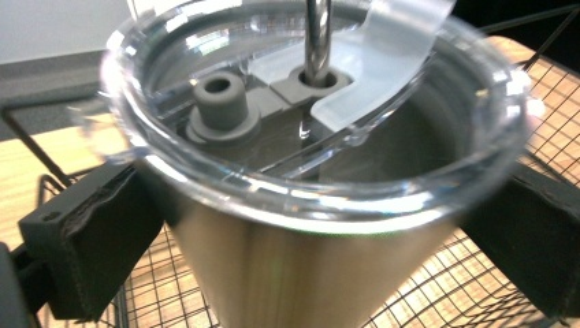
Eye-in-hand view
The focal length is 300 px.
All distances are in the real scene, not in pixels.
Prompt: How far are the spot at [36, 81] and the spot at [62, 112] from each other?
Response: ~8.2 inches

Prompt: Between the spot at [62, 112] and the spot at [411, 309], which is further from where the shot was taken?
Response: the spot at [62, 112]

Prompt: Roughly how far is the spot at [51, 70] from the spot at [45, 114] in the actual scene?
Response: ~9.5 inches

